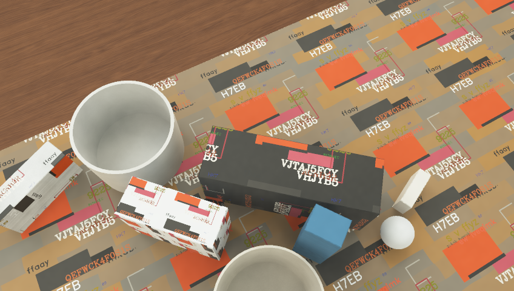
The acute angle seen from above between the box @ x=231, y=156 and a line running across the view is 12°.
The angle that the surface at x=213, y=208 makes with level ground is 0°.
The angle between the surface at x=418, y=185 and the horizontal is 0°.
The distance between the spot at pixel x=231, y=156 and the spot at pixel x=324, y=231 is 13.9 cm.
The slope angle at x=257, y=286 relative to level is 0°.
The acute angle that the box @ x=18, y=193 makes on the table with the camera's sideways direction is 54°.
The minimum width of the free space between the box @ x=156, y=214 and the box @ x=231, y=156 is 2.4 cm.
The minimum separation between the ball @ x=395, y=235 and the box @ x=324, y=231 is 6.3 cm.
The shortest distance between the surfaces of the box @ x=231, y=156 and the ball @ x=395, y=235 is 2.2 cm.
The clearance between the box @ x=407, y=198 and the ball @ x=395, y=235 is 1.3 cm.
